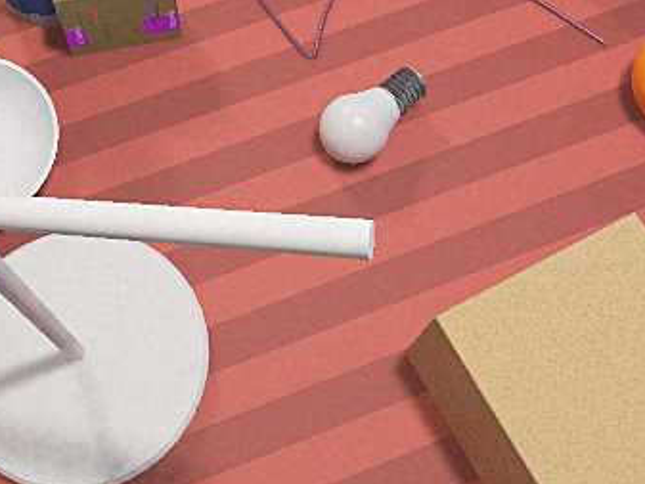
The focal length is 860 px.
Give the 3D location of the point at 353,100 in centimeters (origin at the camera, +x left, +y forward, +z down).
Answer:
(-1.9, 54.6, -9.0)

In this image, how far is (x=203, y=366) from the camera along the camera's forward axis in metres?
0.516

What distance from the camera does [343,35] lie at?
0.609 meters

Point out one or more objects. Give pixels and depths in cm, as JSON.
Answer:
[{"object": "box", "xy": [622, 437], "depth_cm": 44.2}]

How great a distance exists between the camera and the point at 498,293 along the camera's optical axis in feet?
1.508

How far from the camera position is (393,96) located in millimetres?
558

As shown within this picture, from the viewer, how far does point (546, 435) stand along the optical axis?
0.439 meters

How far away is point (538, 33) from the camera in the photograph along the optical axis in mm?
621

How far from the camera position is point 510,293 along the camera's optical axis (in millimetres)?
460

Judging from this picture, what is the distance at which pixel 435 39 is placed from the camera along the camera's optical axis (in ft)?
2.013
